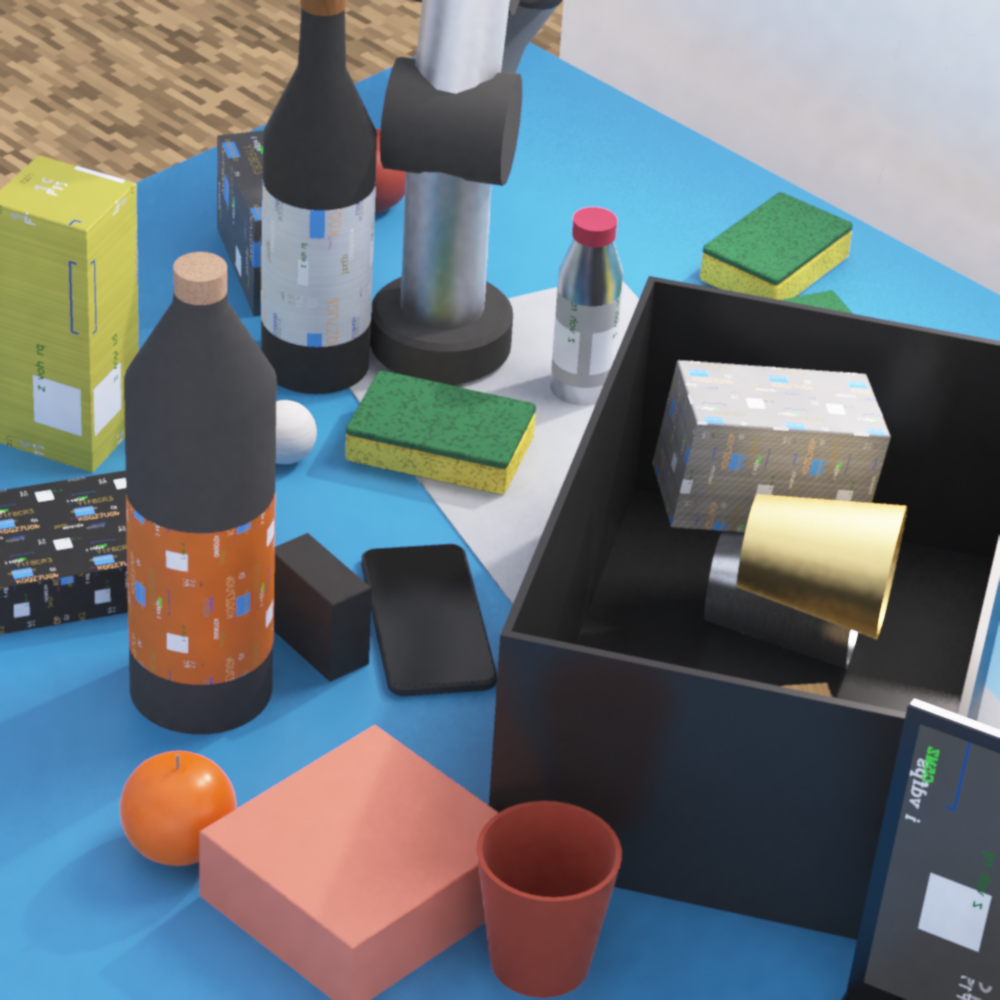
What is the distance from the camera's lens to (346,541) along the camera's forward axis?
2232 mm

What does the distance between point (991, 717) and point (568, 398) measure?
1.341ft

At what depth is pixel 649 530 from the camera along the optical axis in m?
2.250

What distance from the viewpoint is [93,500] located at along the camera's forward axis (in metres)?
2.189

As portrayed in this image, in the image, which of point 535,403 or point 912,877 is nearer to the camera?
point 912,877

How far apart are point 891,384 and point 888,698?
206 millimetres

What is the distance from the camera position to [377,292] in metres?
2.406

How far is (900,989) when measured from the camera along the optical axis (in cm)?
189.6

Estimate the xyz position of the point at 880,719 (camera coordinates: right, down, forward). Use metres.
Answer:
(0.207, 0.120, 1.860)

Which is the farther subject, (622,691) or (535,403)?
(535,403)

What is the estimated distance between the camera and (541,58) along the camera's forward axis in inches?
108.07

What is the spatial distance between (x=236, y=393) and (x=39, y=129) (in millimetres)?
2244

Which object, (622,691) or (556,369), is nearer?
(622,691)

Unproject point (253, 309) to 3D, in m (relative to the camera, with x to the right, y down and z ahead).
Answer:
(-0.175, -0.136, 2.428)

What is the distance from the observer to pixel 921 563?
88.07 inches

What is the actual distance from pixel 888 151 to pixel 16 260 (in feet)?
2.567

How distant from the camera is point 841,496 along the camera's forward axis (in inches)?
83.09
